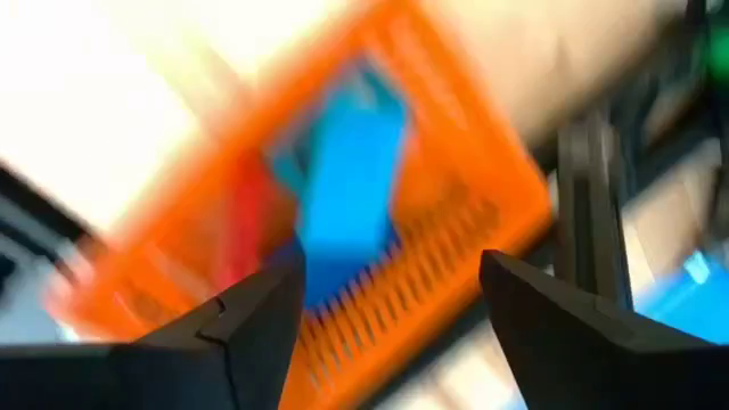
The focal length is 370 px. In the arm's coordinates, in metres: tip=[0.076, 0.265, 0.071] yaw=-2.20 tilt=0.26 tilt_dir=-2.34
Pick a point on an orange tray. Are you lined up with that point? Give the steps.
Orange tray: pixel (478, 171)
Spot straight below the gripper: (355, 199)
Offset right in the image ~ 0.061 m
Offset up in the image ~ 0.008 m
Image right, in the arm's axes = (cos(yaw), sin(yaw)) = (cos(-2.20), sin(-2.20)) = (-0.589, -0.808)
Image up, in the arm's axes = (-sin(yaw), cos(yaw)) = (0.808, -0.589)
Move = offset right * image right + offset up * image up = 0.061 * (-0.589, -0.808) + 0.008 * (0.808, -0.589) = (-0.029, -0.054) m
Target = tip + move = (0.076, 0.265) + (-0.029, -0.054) = (0.047, 0.211) m
Distance to move = sqrt((-0.029)**2 + (-0.054)**2) = 0.061 m
Lined up (within 0.02 m)? 0.061 >= 0.02, so no
